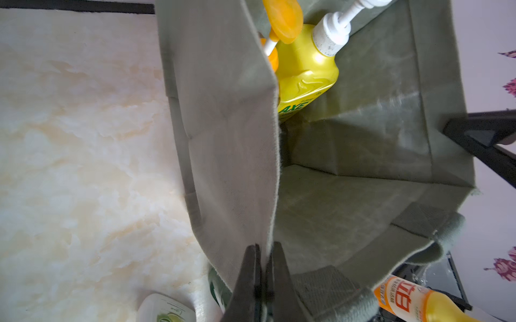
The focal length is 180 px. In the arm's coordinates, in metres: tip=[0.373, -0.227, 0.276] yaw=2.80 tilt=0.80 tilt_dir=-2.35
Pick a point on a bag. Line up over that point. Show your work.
Bag: at (366, 191)
Where the gripper would land: (204, 217)
Error right in the image ≈ 0.167 m
Error up in the image ≈ 0.036 m
Image right, in the arm's axes = (cos(yaw), sin(yaw)) = (cos(2.80), sin(2.80)) = (-0.942, 0.335)
Image up, in the arm's axes = (-sin(yaw), cos(yaw)) = (-0.335, -0.942)
Move = error right * image right + error up * image up = 0.167 * (-0.942, 0.335) + 0.036 * (-0.335, -0.942) = (-0.169, 0.022) m
Goal = tip + move = (0.373, -0.227) + (-0.169, 0.022) = (0.204, -0.205) m
Length of the move = sqrt((-0.169)^2 + 0.022^2) = 0.170 m
Lined up to begin with (within 0.02 m)? 0.170 >= 0.02, so no
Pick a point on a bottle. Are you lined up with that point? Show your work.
Bottle: at (418, 304)
Where the gripper would land: (204, 217)
Error right in the image ≈ 0.289 m
Error up in the image ≈ -0.114 m
Image right, in the arm's axes = (cos(yaw), sin(yaw)) = (cos(2.80), sin(2.80)) = (-0.942, 0.335)
Image up, in the arm's axes = (-sin(yaw), cos(yaw)) = (-0.335, -0.942)
Move = error right * image right + error up * image up = 0.289 * (-0.942, 0.335) + (-0.114) * (-0.335, -0.942) = (-0.234, 0.204) m
Goal = tip + move = (0.373, -0.227) + (-0.234, 0.204) = (0.139, -0.023) m
Length of the move = sqrt((-0.234)^2 + 0.204^2) = 0.310 m
Lined up (within 0.02 m)? 0.310 >= 0.02, so no
